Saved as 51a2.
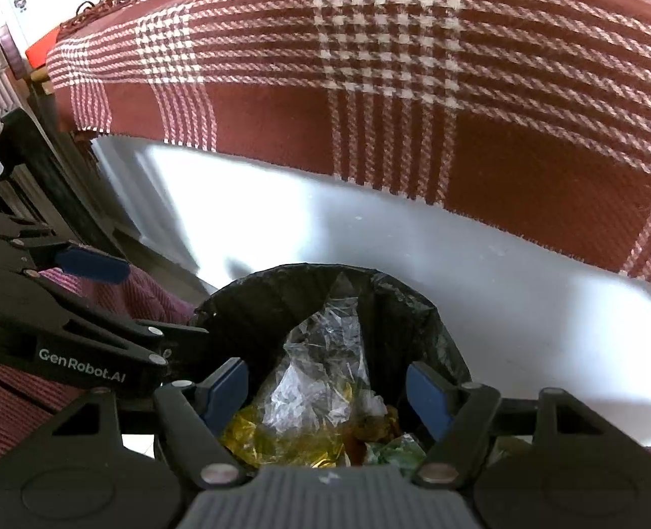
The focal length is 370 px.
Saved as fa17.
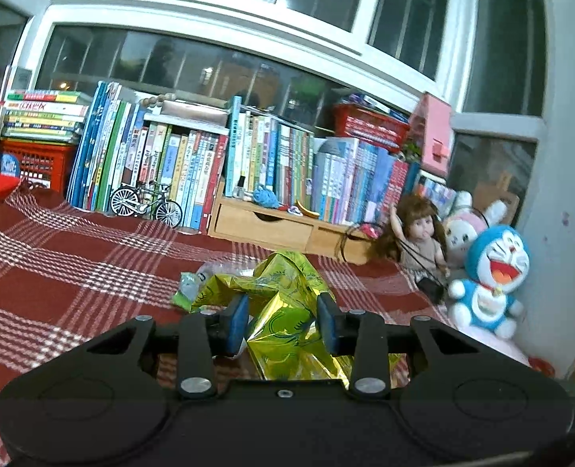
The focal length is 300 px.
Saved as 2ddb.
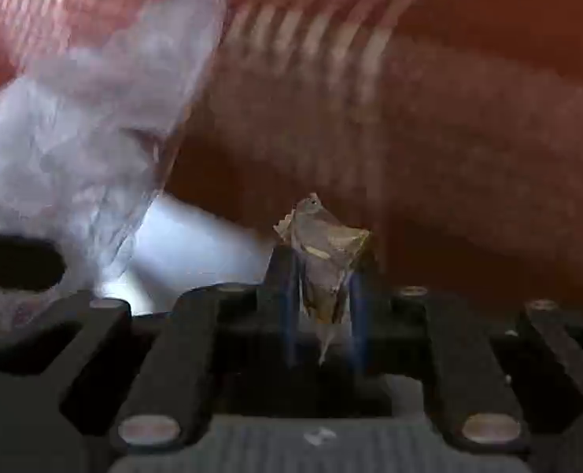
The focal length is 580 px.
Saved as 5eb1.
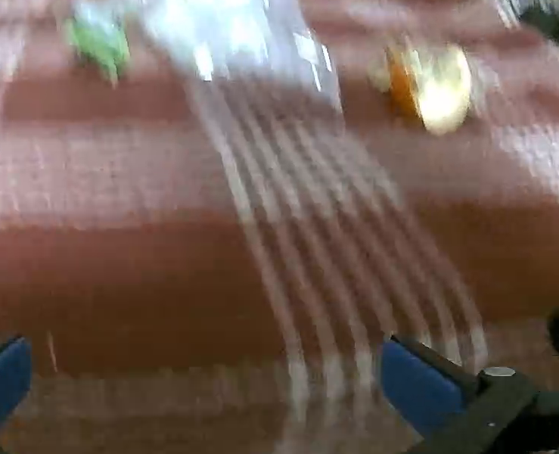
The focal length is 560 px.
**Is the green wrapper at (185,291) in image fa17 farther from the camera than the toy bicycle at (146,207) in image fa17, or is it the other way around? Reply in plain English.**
Ranking the green wrapper at (185,291) in image fa17 and the toy bicycle at (146,207) in image fa17 by depth, the farther comes out as the toy bicycle.

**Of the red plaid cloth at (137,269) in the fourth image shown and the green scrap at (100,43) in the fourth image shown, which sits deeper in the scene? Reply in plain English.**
Ranking the red plaid cloth at (137,269) in the fourth image shown and the green scrap at (100,43) in the fourth image shown by depth, the farther comes out as the green scrap.

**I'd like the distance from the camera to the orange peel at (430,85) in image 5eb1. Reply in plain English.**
Relative to the camera, the orange peel at (430,85) in image 5eb1 sits at a depth of 36.1 centimetres.

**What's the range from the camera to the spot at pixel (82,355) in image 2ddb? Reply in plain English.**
The spot at pixel (82,355) in image 2ddb appears at a camera distance of 7.5 centimetres.

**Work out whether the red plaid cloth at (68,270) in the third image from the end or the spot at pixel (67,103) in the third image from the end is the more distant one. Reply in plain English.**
Seen from the camera, of the red plaid cloth at (68,270) in the third image from the end and the spot at pixel (67,103) in the third image from the end the further one is the spot at pixel (67,103) in the third image from the end.

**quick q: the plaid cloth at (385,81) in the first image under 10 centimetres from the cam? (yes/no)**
No

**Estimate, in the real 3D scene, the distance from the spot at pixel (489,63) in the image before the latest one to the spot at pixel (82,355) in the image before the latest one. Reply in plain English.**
The real-world distance between the spot at pixel (489,63) in the image before the latest one and the spot at pixel (82,355) in the image before the latest one is approximately 15.3 centimetres.

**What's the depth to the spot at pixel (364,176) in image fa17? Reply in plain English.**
The spot at pixel (364,176) in image fa17 lies at roughly 76.7 centimetres from the camera.

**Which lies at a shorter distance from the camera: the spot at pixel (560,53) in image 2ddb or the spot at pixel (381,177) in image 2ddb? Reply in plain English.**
The nearer to the camera, of the spot at pixel (560,53) in image 2ddb and the spot at pixel (381,177) in image 2ddb, is the spot at pixel (560,53) in image 2ddb.

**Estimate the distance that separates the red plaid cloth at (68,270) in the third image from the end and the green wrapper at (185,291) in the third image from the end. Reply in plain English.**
As the crow flies, the red plaid cloth at (68,270) in the third image from the end to the green wrapper at (185,291) in the third image from the end is 18.0 centimetres.

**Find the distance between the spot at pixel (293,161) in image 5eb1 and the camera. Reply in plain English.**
The spot at pixel (293,161) in image 5eb1 has a depth from the camera of 30.0 centimetres.

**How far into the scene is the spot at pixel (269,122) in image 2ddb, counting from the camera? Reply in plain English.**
The spot at pixel (269,122) in image 2ddb has a depth from the camera of 25.1 centimetres.

